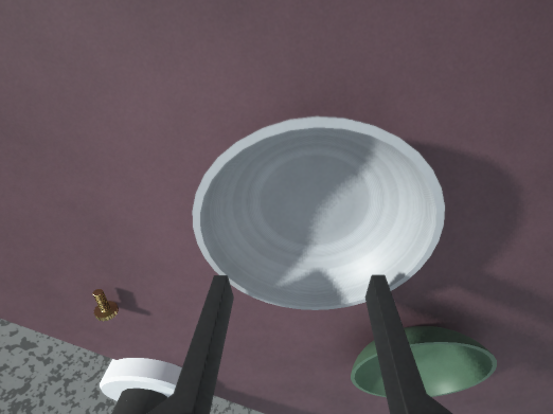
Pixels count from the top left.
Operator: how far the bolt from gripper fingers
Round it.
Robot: 6 inches
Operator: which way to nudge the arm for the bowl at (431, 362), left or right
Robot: right
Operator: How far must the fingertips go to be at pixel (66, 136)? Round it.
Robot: 5 inches
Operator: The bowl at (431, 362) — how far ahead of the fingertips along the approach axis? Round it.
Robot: 1 inch
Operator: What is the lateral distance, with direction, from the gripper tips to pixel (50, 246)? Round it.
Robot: 6 inches to the left
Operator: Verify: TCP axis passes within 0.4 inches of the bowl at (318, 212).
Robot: no
